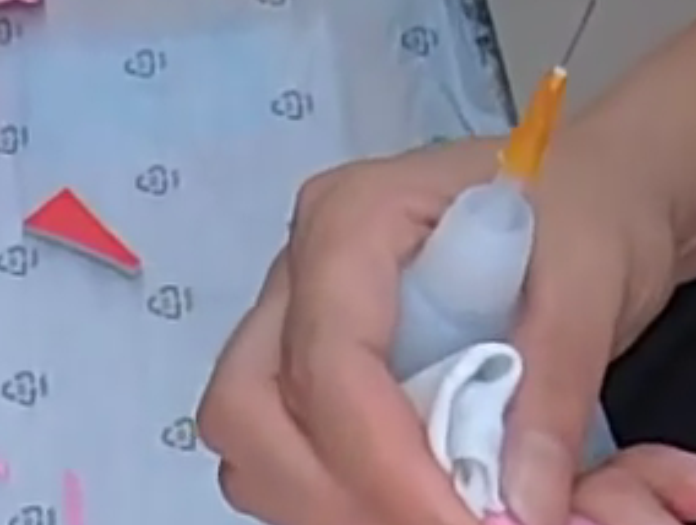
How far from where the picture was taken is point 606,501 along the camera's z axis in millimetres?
229

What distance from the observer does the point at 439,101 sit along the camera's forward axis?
0.43m

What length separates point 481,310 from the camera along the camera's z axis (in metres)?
0.23

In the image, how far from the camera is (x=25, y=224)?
0.40 metres

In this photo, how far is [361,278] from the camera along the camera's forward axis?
0.23 meters

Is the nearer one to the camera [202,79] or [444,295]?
[444,295]

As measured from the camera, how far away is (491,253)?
22.5 cm

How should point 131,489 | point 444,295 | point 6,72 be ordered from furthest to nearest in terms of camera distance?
1. point 6,72
2. point 131,489
3. point 444,295

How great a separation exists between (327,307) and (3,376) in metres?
0.19

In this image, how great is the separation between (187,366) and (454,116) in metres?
0.11

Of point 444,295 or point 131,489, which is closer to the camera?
point 444,295

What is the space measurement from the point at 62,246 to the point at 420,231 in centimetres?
18.4

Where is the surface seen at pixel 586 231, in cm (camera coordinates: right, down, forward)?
(3.9, -0.5, 24.1)

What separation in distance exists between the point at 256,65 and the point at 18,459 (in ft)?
0.45

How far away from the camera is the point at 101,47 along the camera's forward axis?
0.43 metres

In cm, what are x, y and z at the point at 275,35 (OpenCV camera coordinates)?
(-2.2, -6.8, 43.5)

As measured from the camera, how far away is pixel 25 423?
1.240ft

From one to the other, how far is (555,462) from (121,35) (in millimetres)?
256

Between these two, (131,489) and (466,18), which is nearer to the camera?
(131,489)

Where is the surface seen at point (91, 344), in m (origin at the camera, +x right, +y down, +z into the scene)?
(-0.070, 0.022, 0.390)

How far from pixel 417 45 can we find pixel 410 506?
9.74 inches

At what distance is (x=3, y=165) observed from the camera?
0.41 meters

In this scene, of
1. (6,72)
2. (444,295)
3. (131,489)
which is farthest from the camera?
(6,72)
